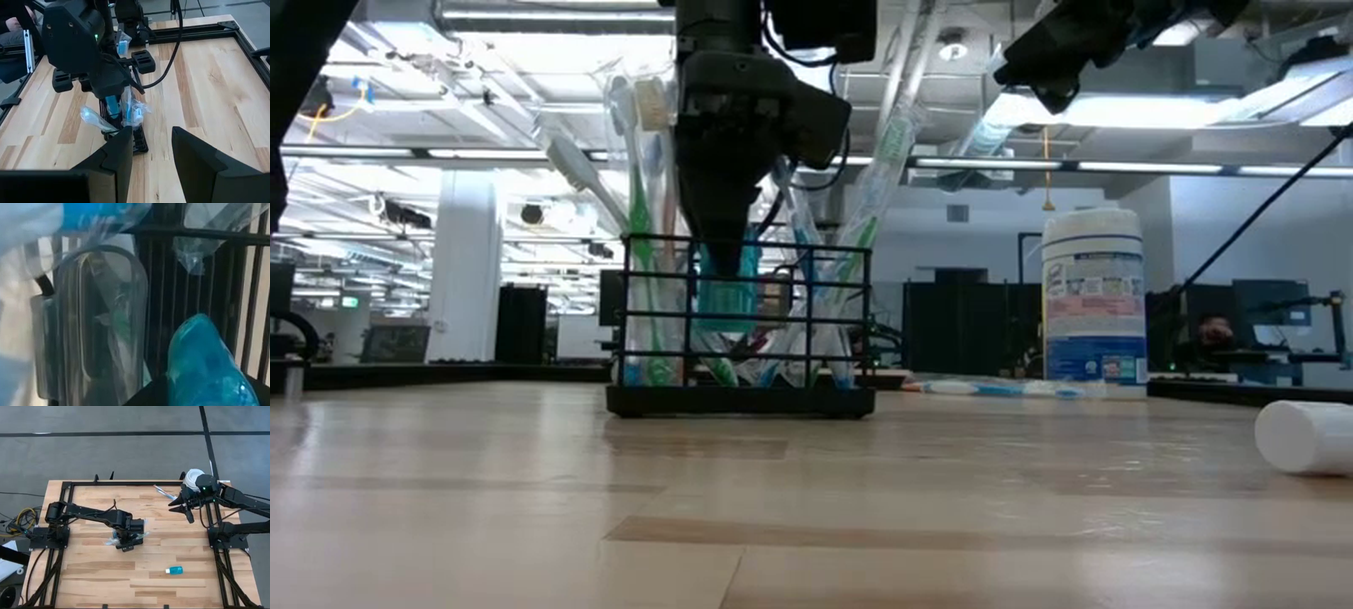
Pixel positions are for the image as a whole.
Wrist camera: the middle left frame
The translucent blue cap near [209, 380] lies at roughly 0.079 meters from the camera.
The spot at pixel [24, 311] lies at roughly 0.177 meters from the camera.
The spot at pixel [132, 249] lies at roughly 0.162 meters from the camera.
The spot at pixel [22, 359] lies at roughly 0.184 meters from the camera.
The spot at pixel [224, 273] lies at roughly 0.169 meters from the camera.
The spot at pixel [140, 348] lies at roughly 0.170 meters from the camera.
